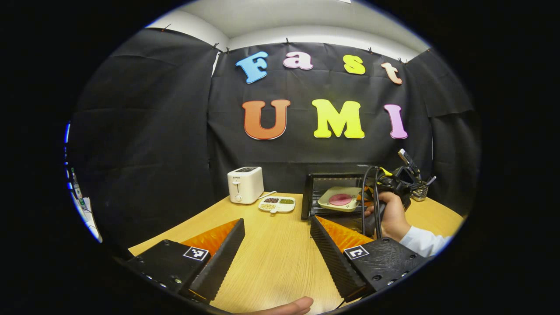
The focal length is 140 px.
1. When you look at this photo, can you tell me which of the two, the pale plate at 327,200 or the divided snack dish at 277,204, is positioned farther away from the camera that took it?
The divided snack dish.
2. Give the 3D distance separating the black electric oven at 309,197 and the white toaster at 245,184.
Around 10.8 inches.
3. distance the divided snack dish at 277,204 and the pale plate at 327,200
Around 8.2 inches.
4. Identify the one closer to the camera: the black electric oven at 309,197 or the white toaster at 245,184.
The black electric oven.
5. Which one is closer up, the spot at pixel 286,105 or the spot at pixel 256,235?
The spot at pixel 256,235.
